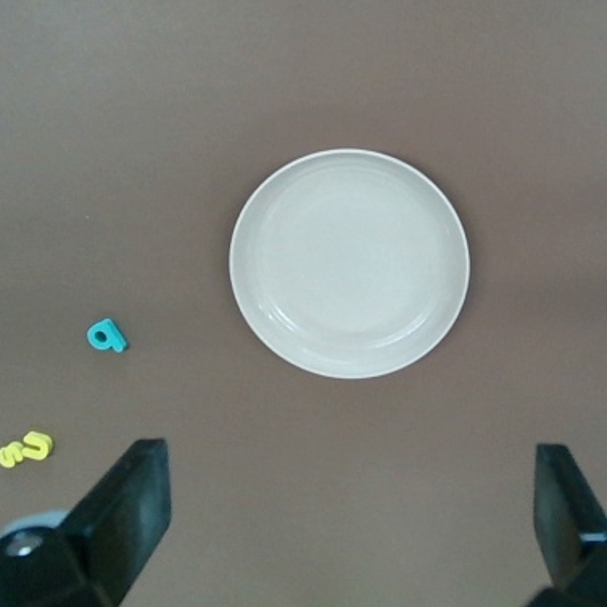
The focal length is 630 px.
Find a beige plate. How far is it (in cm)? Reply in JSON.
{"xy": [351, 263], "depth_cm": 53.6}
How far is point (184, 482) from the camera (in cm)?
60.2
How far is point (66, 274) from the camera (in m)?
0.551
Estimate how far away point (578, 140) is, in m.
0.511
